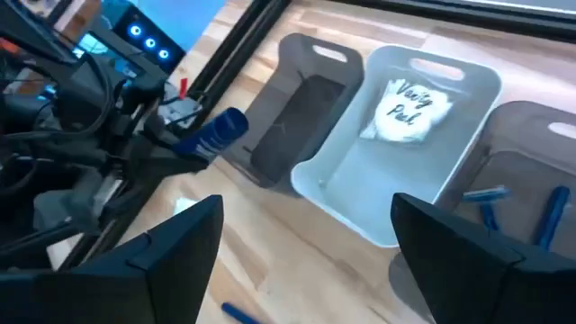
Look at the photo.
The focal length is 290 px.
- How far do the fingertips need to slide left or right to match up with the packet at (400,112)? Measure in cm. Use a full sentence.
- Measured sideways from the fingers, the position of the packet at (400,112) is 12.0 centimeters to the right.
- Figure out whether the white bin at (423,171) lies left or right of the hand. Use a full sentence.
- In this image, the white bin at (423,171) sits on the gripper's right.
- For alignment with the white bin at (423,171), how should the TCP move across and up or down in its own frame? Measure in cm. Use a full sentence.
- The sideways and vertical offset from the gripper's axis to the white bin at (423,171) is 14.5 centimeters to the right and 7.3 centimeters down.
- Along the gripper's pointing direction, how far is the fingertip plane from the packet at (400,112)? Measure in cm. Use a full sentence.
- In the gripper's forward direction, the gap from the tips to the packet at (400,112) measures 23.8 centimeters.
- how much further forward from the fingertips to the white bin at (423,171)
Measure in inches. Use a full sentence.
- In the pointing direction, the distance still to close between the jaws and the white bin at (423,171) is 8.4 inches.
